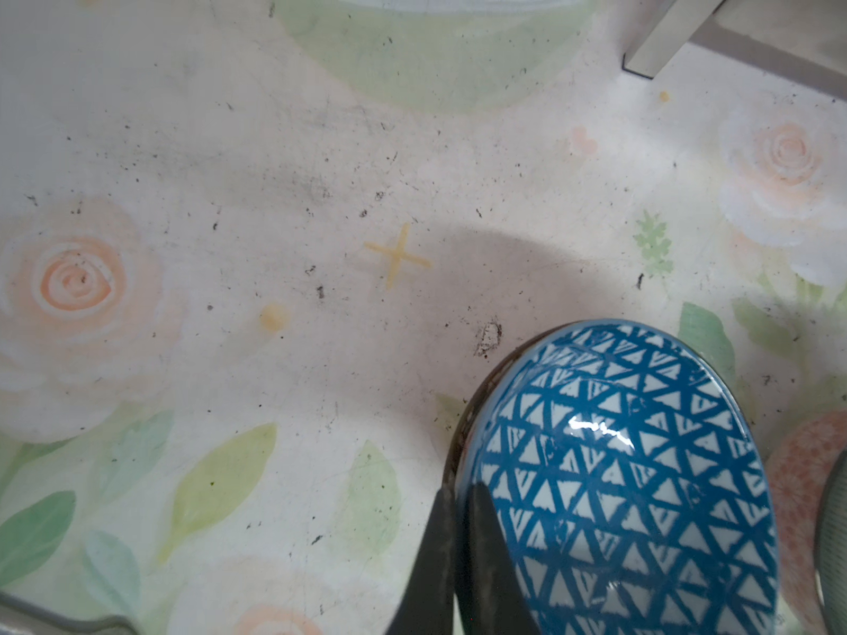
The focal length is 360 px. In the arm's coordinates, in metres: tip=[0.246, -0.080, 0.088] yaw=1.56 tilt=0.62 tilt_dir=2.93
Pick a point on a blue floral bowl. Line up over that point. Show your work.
Blue floral bowl: pixel (611, 455)
Spot straight below the gripper: (437, 444)
Offset right in the image: about 0.064 m
Offset up in the image: about 0.003 m
Image right, in the arm's axes = (cos(yaw), sin(yaw)) = (cos(1.56), sin(1.56)) = (0.011, 1.000)
Image up, in the arm's axes = (-sin(yaw), cos(yaw)) = (-1.000, 0.011)
Move = offset right * image right + offset up * image up = 0.064 * (0.011, 1.000) + 0.003 * (-1.000, 0.011) = (-0.002, 0.064) m
Goal = tip + move = (0.246, -0.080) + (-0.002, 0.064) = (0.244, -0.016) m
Length of the move = sqrt((-0.002)^2 + 0.064^2) = 0.064 m
Lined up before the move (within 0.02 m)? 0.064 >= 0.02, so no
